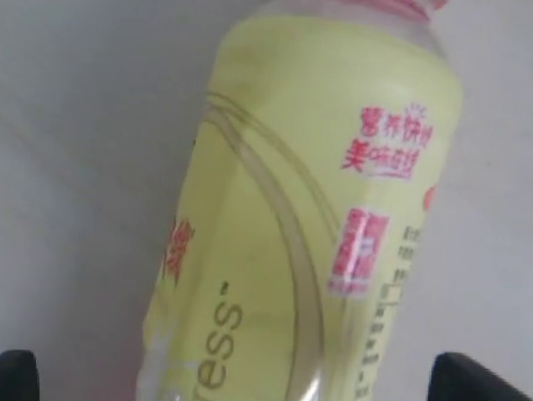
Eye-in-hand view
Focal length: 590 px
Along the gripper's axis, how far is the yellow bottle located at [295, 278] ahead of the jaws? 1.9 cm
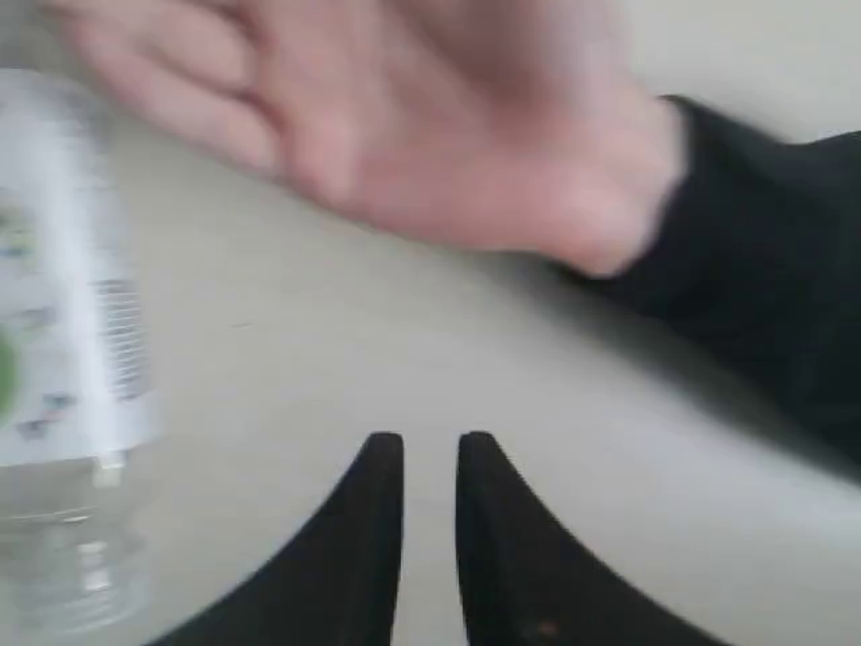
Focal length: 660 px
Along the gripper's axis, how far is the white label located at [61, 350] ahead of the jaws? 12.5 cm
